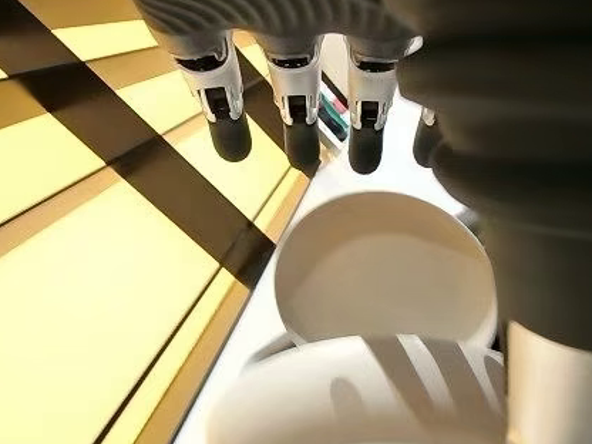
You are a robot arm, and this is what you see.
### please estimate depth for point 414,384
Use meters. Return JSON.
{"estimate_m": 0.199}

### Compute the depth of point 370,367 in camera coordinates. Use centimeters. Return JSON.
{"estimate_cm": 20.7}

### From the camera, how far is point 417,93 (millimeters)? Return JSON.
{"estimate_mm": 65}

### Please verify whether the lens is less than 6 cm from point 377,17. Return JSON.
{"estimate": false}

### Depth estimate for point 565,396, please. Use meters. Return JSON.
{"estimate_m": 0.066}

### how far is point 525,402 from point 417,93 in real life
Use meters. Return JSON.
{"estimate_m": 0.054}

